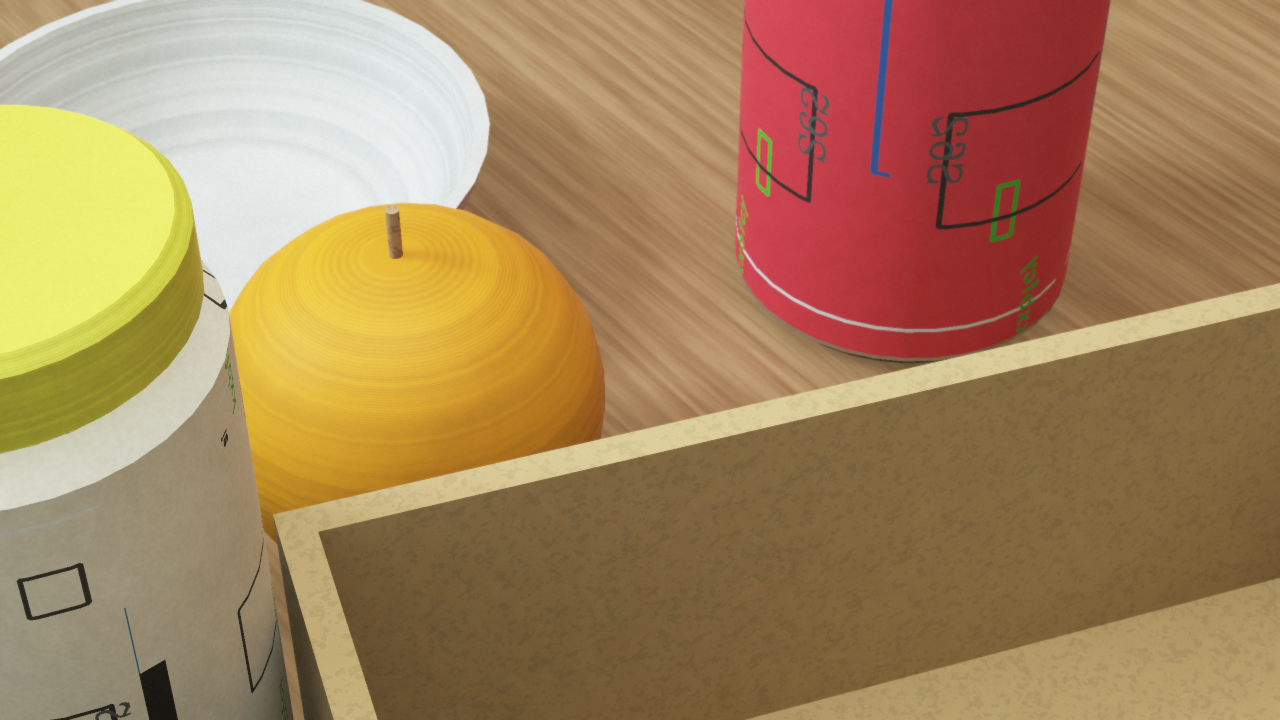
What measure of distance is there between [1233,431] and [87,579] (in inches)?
8.28

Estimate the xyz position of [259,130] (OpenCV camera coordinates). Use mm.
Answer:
(-91, -55, 533)

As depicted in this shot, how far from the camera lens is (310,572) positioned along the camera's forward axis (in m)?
0.33

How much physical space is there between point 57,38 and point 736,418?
236 millimetres

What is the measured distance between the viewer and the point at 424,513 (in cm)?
34.4

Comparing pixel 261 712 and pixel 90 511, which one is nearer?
pixel 90 511

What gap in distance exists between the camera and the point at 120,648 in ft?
0.95

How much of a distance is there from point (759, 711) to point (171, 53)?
23.0 centimetres

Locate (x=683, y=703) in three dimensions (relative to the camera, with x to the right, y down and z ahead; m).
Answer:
(0.008, 0.061, 0.395)

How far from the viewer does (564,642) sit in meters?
0.37

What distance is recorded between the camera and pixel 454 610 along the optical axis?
360 millimetres

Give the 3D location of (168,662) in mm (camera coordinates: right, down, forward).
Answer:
(-63, 40, 296)

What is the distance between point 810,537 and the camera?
37.7 cm

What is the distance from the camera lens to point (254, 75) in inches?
21.06

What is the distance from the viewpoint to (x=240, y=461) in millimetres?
298

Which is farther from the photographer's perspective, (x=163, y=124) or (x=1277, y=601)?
(x=163, y=124)

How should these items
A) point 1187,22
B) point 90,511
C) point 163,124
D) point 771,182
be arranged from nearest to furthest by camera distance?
point 90,511 < point 771,182 < point 163,124 < point 1187,22

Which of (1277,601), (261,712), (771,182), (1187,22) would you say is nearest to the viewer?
(261,712)

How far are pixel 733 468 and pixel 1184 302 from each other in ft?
0.57

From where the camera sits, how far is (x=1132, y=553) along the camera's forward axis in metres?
0.41

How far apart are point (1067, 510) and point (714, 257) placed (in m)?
0.14

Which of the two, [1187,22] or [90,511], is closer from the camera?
[90,511]

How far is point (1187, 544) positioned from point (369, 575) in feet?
0.52
